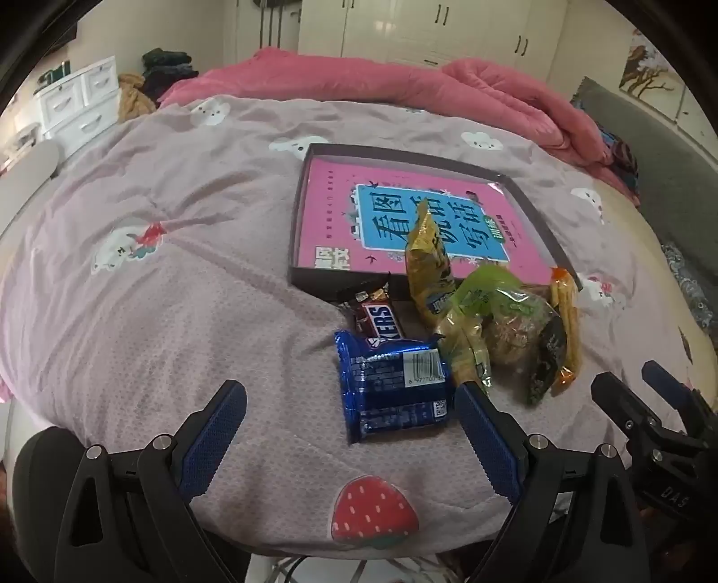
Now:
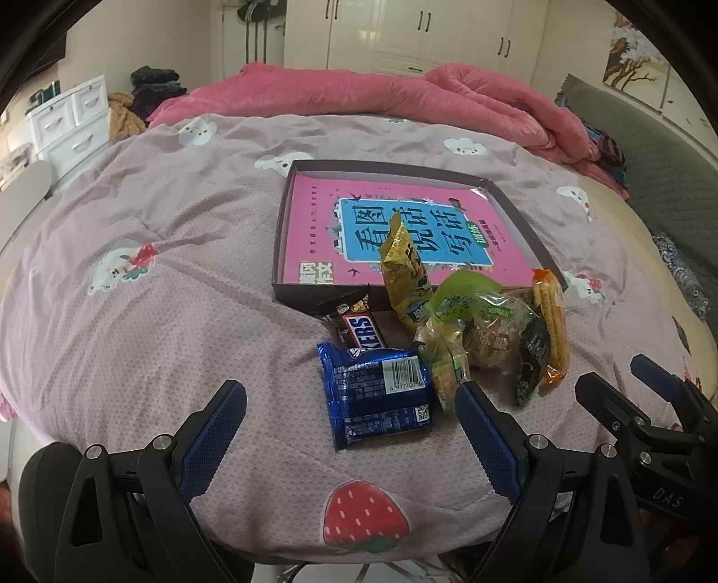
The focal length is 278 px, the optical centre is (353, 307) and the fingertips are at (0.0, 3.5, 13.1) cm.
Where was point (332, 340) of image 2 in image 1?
[349, 328]
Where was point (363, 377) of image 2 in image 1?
[382, 369]
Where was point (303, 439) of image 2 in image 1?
[315, 431]
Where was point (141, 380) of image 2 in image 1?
[144, 364]
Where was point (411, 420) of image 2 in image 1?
[428, 415]
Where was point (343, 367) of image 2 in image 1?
[362, 357]
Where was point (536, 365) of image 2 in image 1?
[552, 364]
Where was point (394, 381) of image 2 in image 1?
[413, 374]
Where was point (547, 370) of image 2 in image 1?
[561, 370]
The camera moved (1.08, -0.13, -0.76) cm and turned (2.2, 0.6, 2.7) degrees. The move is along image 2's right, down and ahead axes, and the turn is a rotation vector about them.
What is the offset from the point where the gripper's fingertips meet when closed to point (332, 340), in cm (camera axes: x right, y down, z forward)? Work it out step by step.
Same point in image 1: (349, 328)
Lens distortion: small
Corrected for the turn = (349, 328) rotated by (-2.2, -0.6, -2.7) degrees = (347, 339)
Shift in x = 347 − 332 = 15 px
Pixels from centre = 347 − 353 = -6 px
Depth = (focal length × move right − pixels from centre × move ahead) / shift = (278 × 1.08 − (-6) × (-0.76)) / 15 = (300.24 − 4.56) / 15 = 295.68 / 15 = 19.7 cm
Right of the camera = (x − centre x) × depth / focal length = (332 − 353) × 19.7 / 278 = -1.5 cm
Down from the camera = (y − centre y) × depth / focal length = (340 − 307) × 19.7 / 278 = 2.3 cm
From the fingertips = (right, down, depth) − fingertips = (-1.5, 2.3, 19.7) − (0.0, 3.5, 13.1) = (-1.5, -1.2, 6.6) cm
Between the fingers? no
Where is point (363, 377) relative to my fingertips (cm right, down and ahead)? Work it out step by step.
Same point in image 1: (382, 369)
Lens distortion: small
Corrected for the turn = (382, 369) rotated by (-2.2, -0.6, -2.7) degrees = (382, 379)
Shift in x = 382 − 363 = 19 px
Pixels from centre = 382 − 353 = 29 px
Depth = (focal length × move right − pixels from centre × move ahead) / shift = (278 × 1.08 − 29 × (-0.76)) / 19 = (300.24 − (-22.04)) / 19 = 322.28 / 19 = 17.0 cm
Right of the camera = (x − centre x) × depth / focal length = (363 − 353) × 17.0 / 278 = 0.6 cm
Down from the camera = (y − centre y) × depth / focal length = (377 − 307) × 17.0 / 278 = 4.3 cm
From the fingertips = (right, down, depth) − fingertips = (0.6, 4.3, 17.0) − (0.0, 3.5, 13.1) = (0.6, 0.8, 3.9) cm
Between the fingers? no
